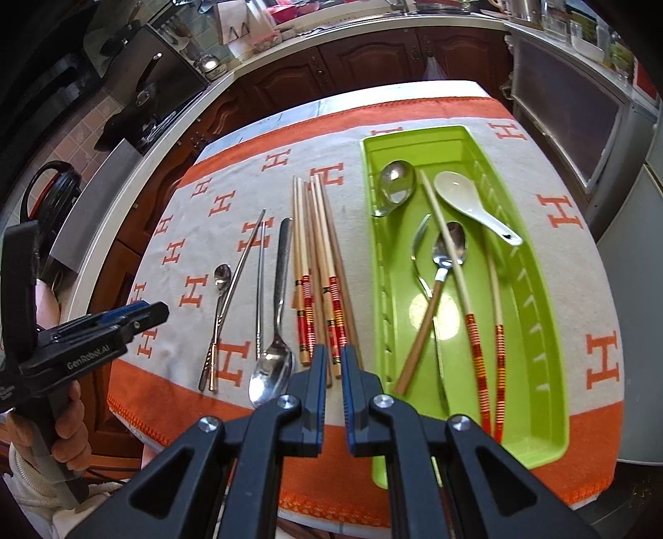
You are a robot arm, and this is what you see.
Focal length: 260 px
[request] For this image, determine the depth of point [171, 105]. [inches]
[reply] About 28.2 inches
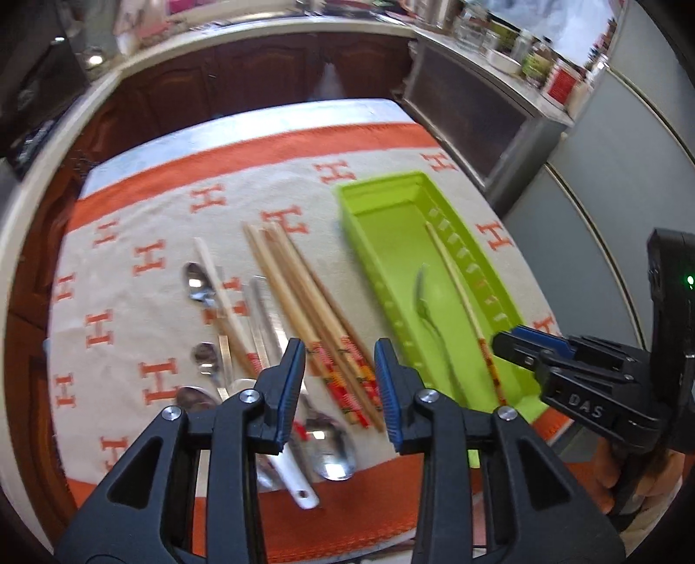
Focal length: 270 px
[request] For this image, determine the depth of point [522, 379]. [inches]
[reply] About 8.6 inches
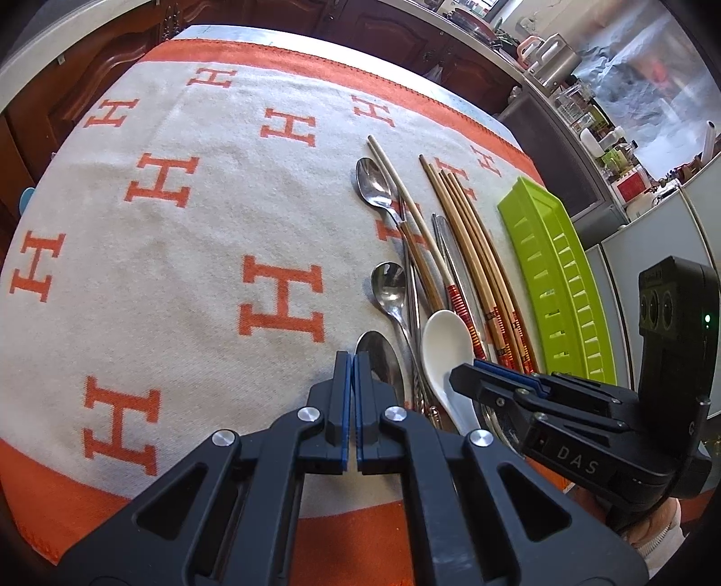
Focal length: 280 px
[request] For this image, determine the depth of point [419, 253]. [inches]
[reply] About 7.4 inches
